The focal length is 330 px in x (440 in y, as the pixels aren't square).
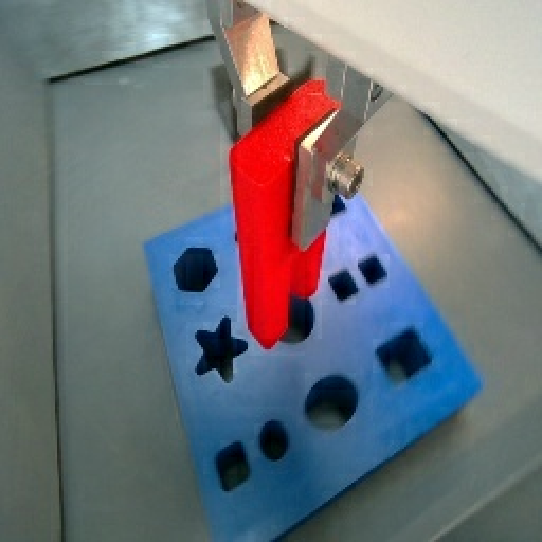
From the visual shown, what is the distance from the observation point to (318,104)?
12.8cm

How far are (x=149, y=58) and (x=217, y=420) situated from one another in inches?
20.41

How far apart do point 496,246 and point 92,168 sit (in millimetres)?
524

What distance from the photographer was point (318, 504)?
0.229 metres

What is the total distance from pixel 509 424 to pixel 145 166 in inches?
18.53

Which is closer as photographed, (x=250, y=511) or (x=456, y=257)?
(x=250, y=511)

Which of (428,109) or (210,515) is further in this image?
(210,515)

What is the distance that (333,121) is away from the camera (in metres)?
0.108

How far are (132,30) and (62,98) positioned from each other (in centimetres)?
14.7

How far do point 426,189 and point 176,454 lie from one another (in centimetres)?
38.2

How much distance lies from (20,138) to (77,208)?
0.332ft

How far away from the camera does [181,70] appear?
56.0 cm

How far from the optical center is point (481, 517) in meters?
0.265

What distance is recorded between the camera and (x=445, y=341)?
283mm

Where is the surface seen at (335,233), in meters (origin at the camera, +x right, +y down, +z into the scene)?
(0.072, -0.030, 0.335)

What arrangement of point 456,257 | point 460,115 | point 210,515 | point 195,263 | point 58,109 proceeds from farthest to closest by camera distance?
point 58,109
point 456,257
point 195,263
point 210,515
point 460,115

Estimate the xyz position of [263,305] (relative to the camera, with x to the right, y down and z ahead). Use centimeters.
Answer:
(-0.1, 1.2, 15.8)

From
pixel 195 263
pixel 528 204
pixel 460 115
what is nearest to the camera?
pixel 460 115

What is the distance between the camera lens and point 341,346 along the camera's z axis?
282 mm

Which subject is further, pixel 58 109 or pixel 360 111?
pixel 58 109

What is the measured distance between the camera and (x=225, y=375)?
1.027 feet

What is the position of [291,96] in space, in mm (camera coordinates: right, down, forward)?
(10, -53, 131)

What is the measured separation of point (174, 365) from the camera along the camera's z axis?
0.274m
